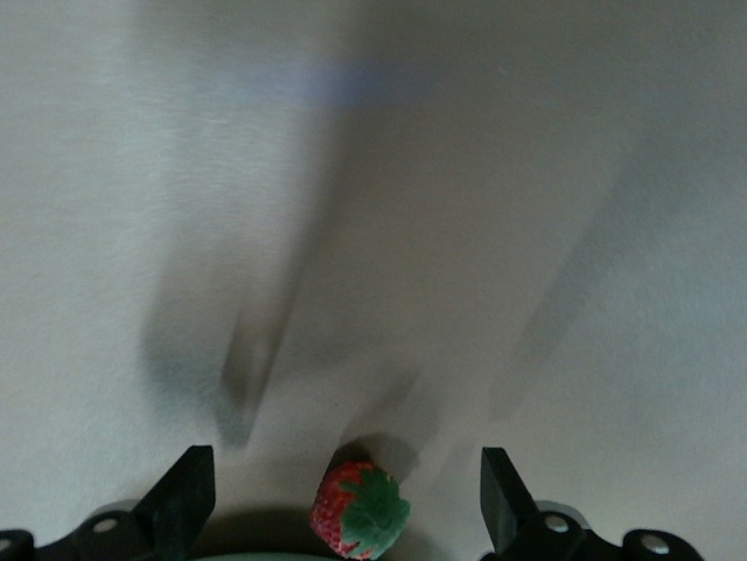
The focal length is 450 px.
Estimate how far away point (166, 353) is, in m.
0.14
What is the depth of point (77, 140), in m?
0.11
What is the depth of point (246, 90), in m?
0.11
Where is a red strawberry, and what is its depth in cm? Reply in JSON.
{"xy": [358, 511], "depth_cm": 15.3}
